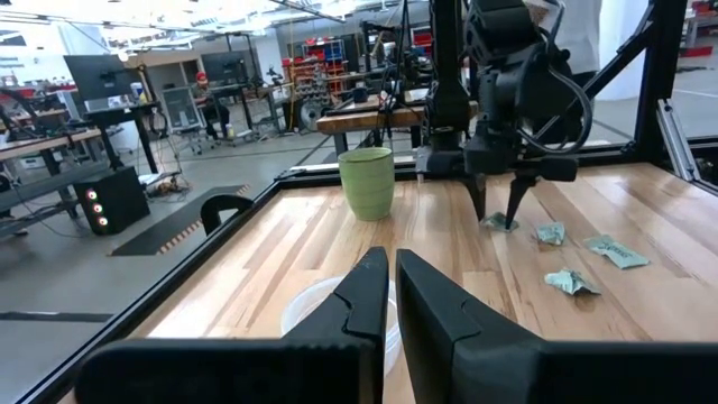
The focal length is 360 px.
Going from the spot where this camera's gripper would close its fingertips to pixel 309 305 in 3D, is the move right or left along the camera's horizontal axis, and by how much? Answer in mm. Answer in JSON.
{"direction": "left", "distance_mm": 64}

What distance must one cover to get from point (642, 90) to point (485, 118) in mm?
391

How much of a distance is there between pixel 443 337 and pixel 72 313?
263.0cm

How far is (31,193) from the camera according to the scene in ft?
10.075

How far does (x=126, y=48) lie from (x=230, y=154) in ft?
5.823

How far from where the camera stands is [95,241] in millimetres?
2936

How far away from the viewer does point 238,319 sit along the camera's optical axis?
0.399m

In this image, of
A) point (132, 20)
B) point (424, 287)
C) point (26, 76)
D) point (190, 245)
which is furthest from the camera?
point (132, 20)

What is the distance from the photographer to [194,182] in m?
3.657

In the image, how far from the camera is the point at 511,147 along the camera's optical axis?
1.381 feet

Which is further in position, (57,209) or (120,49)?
(120,49)

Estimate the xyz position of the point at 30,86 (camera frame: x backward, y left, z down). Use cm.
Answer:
(-360.1, 331.4, -118.5)

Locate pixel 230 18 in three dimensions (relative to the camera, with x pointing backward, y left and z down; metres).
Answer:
(-4.576, 1.666, -2.371)

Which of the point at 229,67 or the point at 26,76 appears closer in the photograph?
the point at 26,76

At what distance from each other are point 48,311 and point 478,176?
2.616m

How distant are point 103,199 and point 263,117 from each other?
2.538 m

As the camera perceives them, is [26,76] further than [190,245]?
Yes

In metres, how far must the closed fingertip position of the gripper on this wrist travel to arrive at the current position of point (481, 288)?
0.309

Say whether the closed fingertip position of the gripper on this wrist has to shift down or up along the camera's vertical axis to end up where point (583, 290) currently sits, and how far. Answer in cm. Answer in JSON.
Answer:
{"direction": "down", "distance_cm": 6.6}

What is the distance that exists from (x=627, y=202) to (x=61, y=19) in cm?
549.7

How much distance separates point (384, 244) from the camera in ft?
1.675

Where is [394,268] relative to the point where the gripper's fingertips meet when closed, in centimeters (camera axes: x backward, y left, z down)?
(-32.6, -2.9, 5.7)

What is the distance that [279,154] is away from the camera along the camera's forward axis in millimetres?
4206

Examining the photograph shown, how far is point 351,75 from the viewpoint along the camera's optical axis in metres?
4.246

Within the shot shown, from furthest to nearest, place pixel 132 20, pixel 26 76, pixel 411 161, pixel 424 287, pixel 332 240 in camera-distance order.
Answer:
pixel 132 20, pixel 26 76, pixel 411 161, pixel 332 240, pixel 424 287

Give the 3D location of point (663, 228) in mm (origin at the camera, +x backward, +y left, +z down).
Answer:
(-447, -375, 29)

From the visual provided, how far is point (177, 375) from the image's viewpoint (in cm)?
3.5
